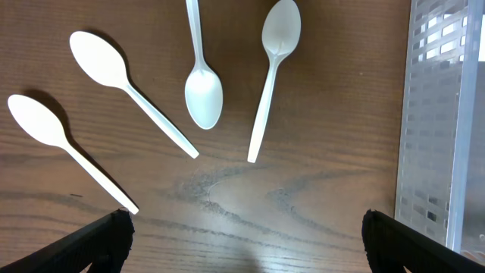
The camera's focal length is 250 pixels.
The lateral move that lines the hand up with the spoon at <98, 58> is 14.6 cm left.
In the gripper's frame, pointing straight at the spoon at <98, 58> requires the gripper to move up.
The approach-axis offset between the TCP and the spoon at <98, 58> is 18.3 cm.
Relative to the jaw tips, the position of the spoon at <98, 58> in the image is higher.
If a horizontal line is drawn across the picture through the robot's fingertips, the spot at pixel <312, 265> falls below it.
